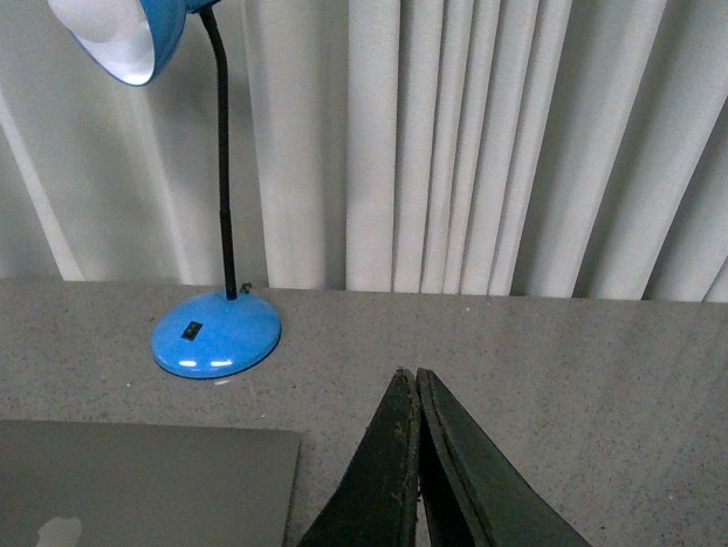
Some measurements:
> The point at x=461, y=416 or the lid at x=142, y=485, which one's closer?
point at x=461, y=416
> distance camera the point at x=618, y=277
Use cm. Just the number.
58.4
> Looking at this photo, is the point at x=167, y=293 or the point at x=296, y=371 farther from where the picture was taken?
point at x=167, y=293
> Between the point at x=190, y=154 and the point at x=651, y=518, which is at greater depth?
point at x=190, y=154
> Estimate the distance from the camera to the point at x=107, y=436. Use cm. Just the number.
38.7
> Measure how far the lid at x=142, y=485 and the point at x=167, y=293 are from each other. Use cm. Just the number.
28.8
